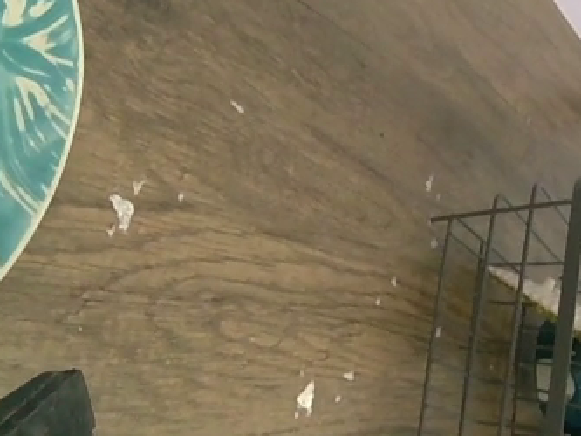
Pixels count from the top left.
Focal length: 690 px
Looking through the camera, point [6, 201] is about 23 centimetres away.
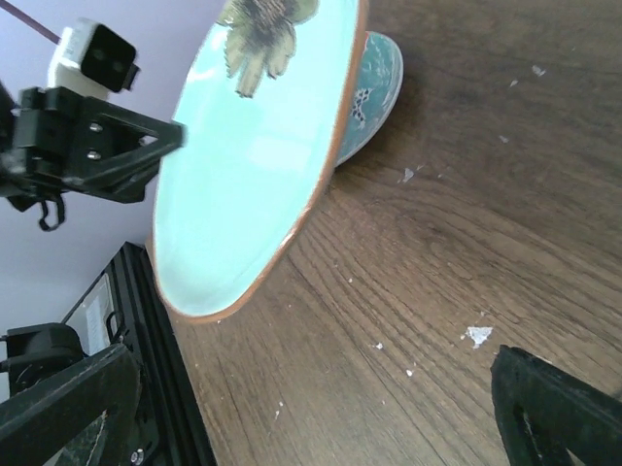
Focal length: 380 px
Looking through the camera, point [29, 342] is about 39 centimetres away.
